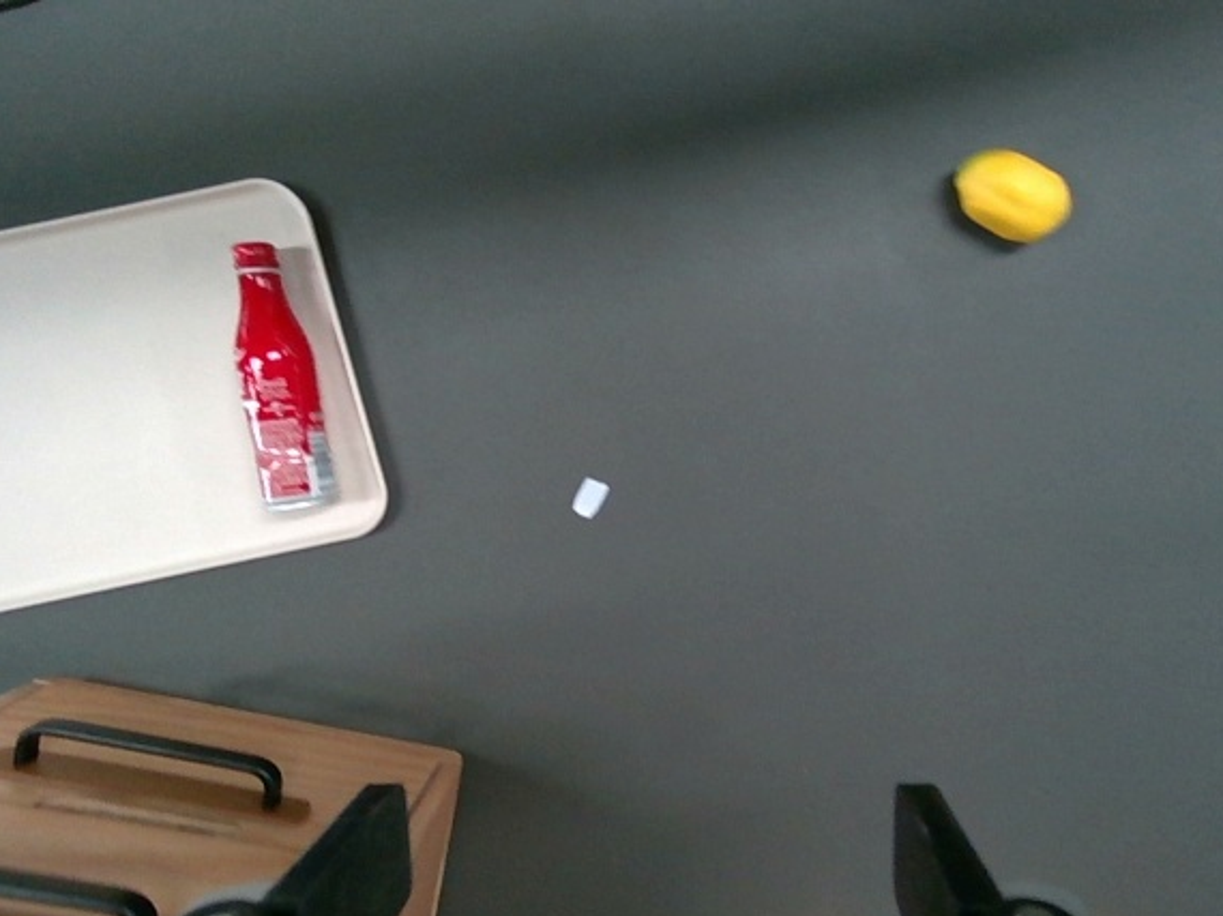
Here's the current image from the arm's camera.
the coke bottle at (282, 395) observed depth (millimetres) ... 586
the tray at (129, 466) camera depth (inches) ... 25
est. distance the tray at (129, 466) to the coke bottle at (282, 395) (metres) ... 0.15
